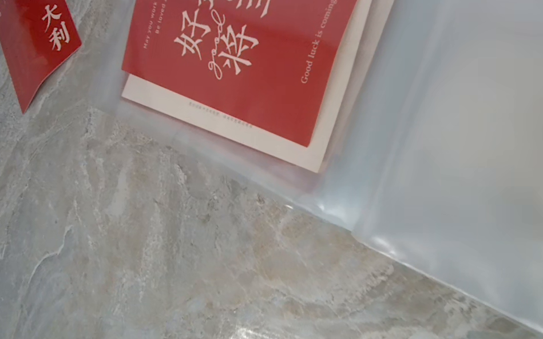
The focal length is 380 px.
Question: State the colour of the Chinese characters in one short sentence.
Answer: The Chinese characters are white.

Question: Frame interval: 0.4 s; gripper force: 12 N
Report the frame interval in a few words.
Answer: 0.4 s

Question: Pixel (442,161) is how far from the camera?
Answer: 17.8 cm.

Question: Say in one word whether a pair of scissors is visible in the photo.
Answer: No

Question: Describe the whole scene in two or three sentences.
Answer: A red printed item with white Chinese characters and English text sits with a pale sheet beneath it in a translucent plastic sleeve or bag. Another red piece with white characters is partly visible at the top left. Everything rests on a stone-patterned surface with a marbled look.

